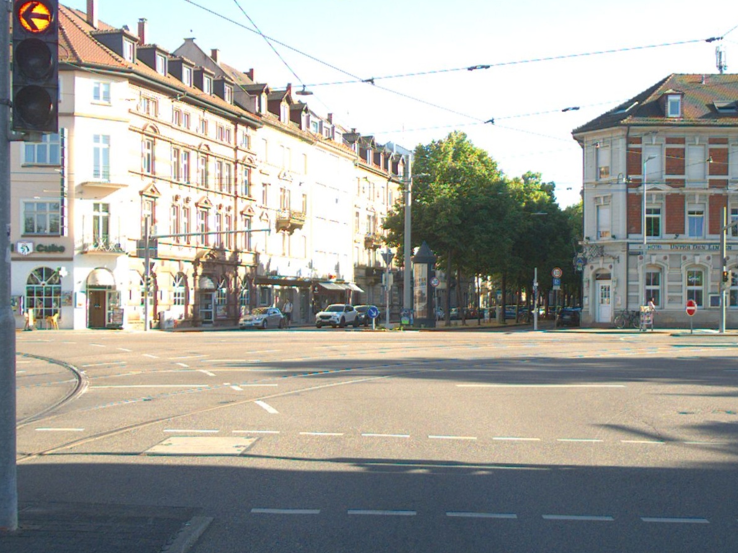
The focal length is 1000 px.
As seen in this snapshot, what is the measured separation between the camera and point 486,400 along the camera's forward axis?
14.3 metres

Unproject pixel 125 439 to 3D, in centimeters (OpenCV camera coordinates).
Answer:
(-243, 156, 1010)

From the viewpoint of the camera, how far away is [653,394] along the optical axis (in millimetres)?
15377

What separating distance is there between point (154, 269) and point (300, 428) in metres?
53.2

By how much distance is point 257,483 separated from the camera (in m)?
8.02

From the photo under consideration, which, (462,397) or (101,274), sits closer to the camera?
(462,397)

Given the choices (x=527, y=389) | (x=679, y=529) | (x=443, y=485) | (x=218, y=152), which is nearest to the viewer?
(x=679, y=529)

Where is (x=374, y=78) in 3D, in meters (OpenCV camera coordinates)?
(0.12, -3.68, 19.64)

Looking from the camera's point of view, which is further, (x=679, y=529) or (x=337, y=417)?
(x=337, y=417)

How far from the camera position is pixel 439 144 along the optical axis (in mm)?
70136

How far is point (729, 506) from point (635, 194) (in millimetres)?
51879

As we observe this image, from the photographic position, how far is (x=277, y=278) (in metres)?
78.1

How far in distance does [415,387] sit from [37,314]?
46.3 metres

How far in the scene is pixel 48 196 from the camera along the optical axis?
5815 centimetres

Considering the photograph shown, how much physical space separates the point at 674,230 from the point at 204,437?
50.9 meters

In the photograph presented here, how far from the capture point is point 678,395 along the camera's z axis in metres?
15.2

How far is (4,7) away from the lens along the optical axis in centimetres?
628

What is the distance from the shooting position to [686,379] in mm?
18075

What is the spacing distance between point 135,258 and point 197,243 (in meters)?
8.18

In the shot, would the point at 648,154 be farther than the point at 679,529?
Yes

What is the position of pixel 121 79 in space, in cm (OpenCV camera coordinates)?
(-1442, -1101, 5953)

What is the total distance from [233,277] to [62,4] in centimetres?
6772

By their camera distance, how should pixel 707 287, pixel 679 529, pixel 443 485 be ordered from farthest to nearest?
pixel 707 287, pixel 443 485, pixel 679 529
